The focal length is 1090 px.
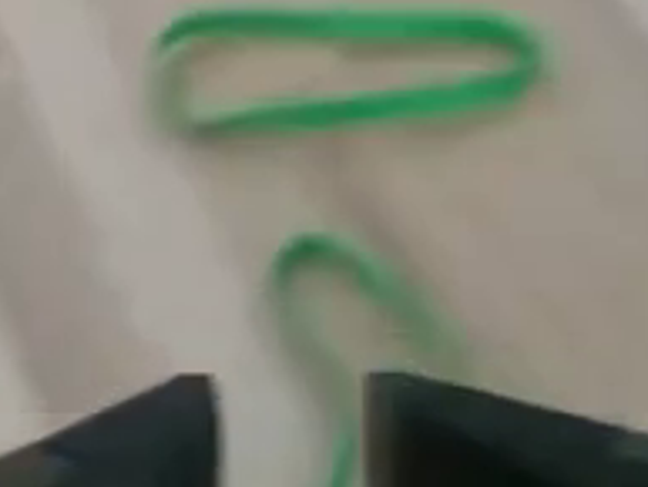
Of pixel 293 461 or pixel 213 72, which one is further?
pixel 213 72

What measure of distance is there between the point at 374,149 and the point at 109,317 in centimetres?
6.1

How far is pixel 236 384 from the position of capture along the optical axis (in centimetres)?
19.8

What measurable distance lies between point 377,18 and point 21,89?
0.08m

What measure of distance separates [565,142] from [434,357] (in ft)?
0.16

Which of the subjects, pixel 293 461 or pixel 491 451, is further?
pixel 293 461

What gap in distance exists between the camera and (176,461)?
0.07m

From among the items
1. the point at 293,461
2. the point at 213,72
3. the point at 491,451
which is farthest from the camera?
the point at 213,72

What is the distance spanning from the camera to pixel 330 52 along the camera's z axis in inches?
8.79

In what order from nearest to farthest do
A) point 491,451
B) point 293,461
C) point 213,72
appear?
1. point 491,451
2. point 293,461
3. point 213,72

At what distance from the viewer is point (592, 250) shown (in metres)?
0.20

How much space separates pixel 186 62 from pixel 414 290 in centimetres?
6.8

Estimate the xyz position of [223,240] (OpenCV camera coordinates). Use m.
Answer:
(-0.020, -0.001, 0.209)

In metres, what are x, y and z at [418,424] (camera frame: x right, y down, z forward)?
(0.007, 0.015, 0.090)

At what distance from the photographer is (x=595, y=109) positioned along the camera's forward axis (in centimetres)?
21.6

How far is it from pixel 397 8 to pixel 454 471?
15.6cm

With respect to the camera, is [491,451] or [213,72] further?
[213,72]

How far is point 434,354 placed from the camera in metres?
0.20

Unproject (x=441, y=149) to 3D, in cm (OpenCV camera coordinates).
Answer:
(2.2, -1.8, 21.4)

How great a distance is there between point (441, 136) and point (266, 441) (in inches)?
2.68

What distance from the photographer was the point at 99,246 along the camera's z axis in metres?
0.21

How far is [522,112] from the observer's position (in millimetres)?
216

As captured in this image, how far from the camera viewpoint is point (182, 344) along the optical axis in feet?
0.66
